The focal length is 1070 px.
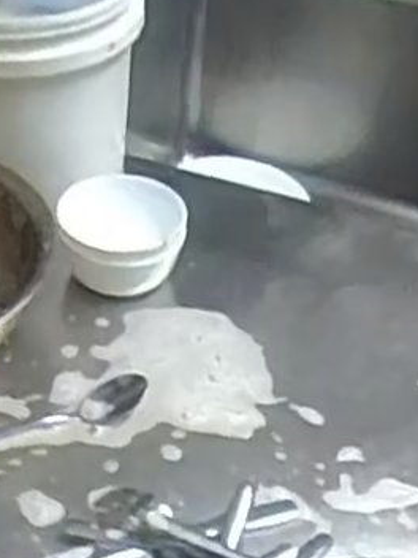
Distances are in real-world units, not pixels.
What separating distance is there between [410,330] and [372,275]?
71mm

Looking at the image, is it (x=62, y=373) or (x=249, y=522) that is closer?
(x=249, y=522)

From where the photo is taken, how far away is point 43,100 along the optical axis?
3.088 ft

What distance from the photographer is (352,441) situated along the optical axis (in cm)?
81.3

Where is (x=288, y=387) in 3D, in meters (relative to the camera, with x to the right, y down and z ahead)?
(0.063, 0.086, 0.853)

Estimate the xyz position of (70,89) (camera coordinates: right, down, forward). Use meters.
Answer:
(-0.120, -0.163, 0.940)

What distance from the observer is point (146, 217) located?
92.3cm

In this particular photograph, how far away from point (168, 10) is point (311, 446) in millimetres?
841

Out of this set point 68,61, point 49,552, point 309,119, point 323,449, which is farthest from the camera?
point 309,119

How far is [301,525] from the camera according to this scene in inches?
29.07

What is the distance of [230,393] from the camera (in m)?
0.84

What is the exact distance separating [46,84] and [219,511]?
0.40 meters

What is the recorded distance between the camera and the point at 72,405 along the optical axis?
2.684ft

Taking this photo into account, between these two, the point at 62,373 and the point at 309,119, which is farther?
the point at 309,119

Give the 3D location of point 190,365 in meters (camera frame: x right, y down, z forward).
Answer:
(-0.014, 0.069, 0.861)

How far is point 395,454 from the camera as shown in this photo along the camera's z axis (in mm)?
805

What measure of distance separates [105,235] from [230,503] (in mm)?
260

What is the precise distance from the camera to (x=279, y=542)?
720mm

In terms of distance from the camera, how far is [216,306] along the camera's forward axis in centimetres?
92.6

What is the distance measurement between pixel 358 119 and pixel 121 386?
0.98 m

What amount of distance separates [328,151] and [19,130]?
859mm

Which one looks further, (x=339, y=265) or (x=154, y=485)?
(x=339, y=265)

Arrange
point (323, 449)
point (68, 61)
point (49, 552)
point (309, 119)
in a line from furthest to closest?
point (309, 119), point (68, 61), point (323, 449), point (49, 552)
